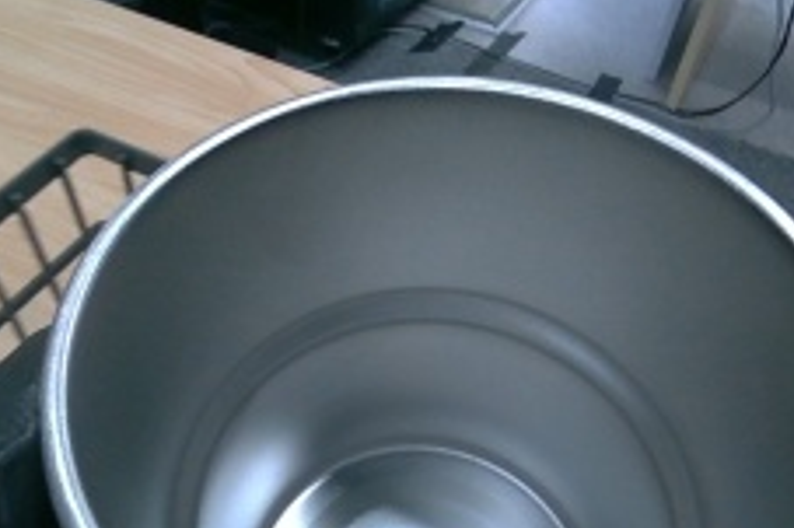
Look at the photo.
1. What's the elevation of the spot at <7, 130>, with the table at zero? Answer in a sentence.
It's 0 millimeters up.
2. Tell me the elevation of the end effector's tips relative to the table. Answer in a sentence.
The drop is 172 millimeters.
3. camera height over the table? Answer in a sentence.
It's 261 millimeters up.
